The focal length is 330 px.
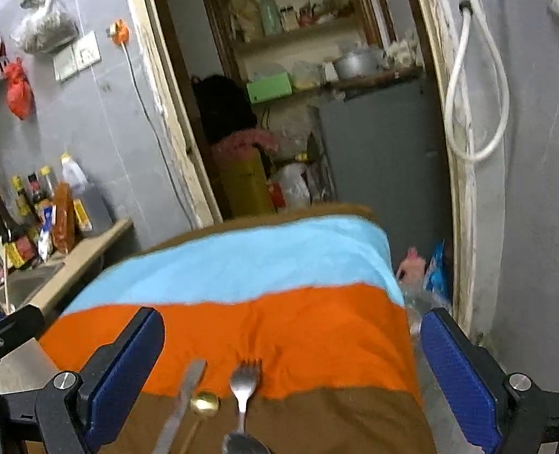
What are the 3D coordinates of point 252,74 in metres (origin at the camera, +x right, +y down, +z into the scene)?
(-0.174, -0.965, 1.949)

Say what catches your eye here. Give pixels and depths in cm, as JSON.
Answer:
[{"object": "sink", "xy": [18, 286], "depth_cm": 74.5}, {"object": "fork", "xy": [245, 386], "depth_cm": 27.1}, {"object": "hose", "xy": [476, 92], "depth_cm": 65.9}, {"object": "butter knife", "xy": [174, 421], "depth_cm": 25.7}, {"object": "gold spoon", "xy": [205, 404], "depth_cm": 26.4}, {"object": "striped cloth", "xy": [298, 330], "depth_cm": 34.3}]

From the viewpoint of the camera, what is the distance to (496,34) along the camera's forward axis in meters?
0.548

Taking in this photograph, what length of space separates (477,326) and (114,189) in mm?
1267

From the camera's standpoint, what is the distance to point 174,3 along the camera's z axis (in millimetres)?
1675

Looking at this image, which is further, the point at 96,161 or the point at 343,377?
the point at 96,161

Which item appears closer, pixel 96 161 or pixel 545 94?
pixel 545 94

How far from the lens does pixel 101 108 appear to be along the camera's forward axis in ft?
2.551

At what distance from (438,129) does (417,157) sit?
0.313 m

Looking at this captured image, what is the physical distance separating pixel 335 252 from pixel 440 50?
600mm

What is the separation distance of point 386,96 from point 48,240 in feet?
3.880

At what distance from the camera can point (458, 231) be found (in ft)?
2.898

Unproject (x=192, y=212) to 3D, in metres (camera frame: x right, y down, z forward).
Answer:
(-0.239, -0.038, 0.899)

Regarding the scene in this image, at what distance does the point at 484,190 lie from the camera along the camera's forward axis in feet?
2.514

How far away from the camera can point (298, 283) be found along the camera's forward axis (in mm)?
409

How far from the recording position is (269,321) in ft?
1.201

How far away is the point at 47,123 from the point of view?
0.804 meters
